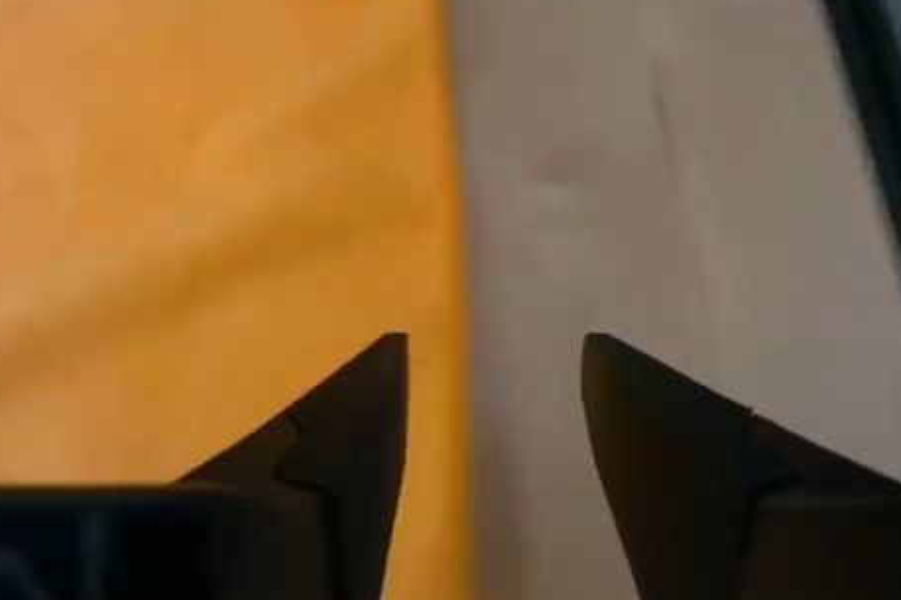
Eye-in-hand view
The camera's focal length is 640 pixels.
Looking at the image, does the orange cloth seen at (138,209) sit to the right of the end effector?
nope

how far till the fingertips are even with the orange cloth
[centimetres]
8.3 cm

